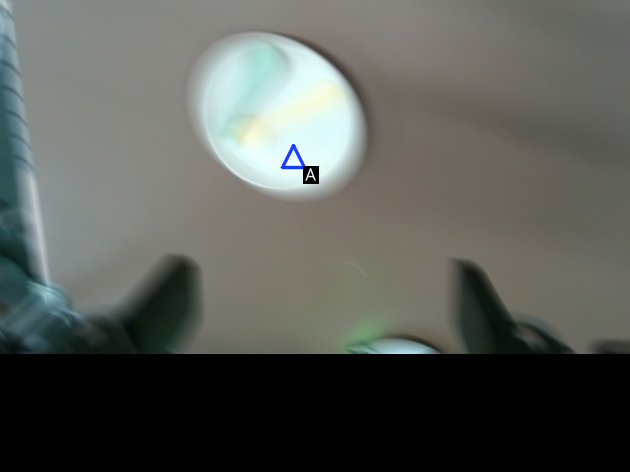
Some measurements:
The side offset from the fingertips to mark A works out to seven centimetres to the left.
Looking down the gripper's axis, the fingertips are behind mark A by thirty-nine centimetres.
